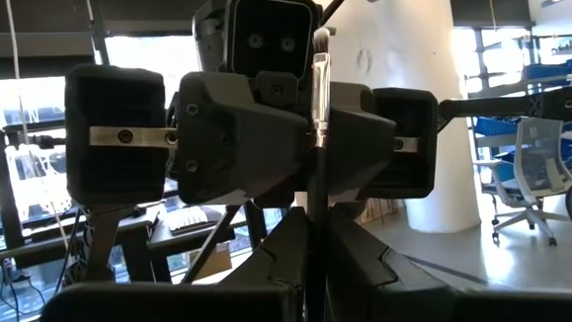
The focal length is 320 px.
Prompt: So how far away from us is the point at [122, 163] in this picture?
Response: roughly 0.152 m

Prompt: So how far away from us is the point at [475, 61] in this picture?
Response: roughly 4.099 m

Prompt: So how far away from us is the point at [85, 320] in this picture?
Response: roughly 0.035 m

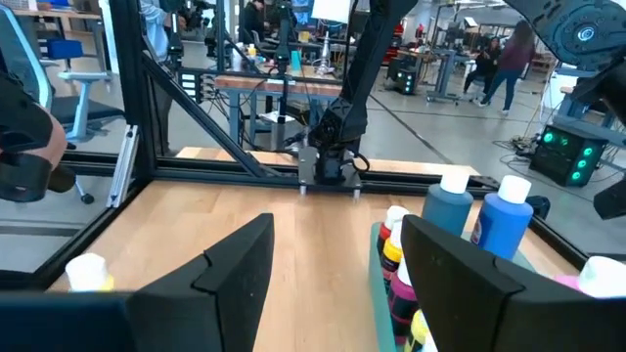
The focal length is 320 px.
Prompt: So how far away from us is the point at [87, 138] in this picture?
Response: roughly 2.005 m

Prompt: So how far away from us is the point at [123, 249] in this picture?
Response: roughly 0.432 m

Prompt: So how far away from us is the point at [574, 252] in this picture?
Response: roughly 0.488 m

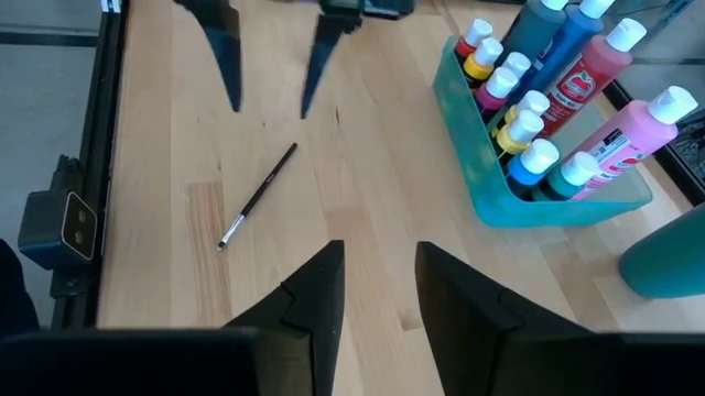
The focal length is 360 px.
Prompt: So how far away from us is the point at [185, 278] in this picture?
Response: roughly 0.299 m

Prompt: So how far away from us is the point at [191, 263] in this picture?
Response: roughly 0.306 m

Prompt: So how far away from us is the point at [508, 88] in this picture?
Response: roughly 0.384 m

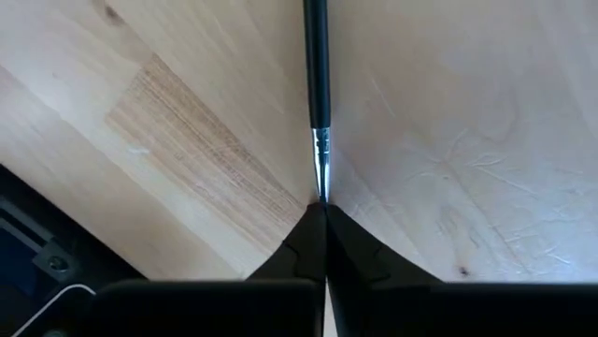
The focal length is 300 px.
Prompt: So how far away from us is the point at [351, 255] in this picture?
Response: roughly 0.070 m

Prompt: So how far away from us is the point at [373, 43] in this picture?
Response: roughly 0.068 m

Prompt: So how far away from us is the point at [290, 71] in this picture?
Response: roughly 0.077 m

